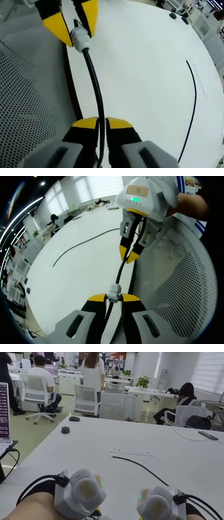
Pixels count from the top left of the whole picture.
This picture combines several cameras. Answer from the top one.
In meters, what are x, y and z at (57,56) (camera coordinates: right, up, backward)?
(-0.144, 0.069, -0.241)

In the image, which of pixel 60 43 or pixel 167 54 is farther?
pixel 167 54

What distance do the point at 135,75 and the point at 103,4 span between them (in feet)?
1.233

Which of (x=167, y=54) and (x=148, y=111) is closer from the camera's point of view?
(x=148, y=111)

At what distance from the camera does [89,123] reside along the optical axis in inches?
3.59

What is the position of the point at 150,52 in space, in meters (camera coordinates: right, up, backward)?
(0.140, 0.109, -0.341)

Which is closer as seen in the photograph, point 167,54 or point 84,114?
point 84,114

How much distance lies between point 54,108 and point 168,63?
394 mm

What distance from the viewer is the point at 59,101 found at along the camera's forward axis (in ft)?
0.690

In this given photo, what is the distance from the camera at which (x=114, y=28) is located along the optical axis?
0.333 metres

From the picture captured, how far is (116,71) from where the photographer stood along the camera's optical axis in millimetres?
274

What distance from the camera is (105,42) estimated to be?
0.979ft

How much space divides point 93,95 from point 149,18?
49.3 centimetres

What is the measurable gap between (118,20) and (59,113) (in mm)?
385

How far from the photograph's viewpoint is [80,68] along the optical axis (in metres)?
0.247

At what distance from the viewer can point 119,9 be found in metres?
0.399

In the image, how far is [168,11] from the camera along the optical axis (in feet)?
2.048
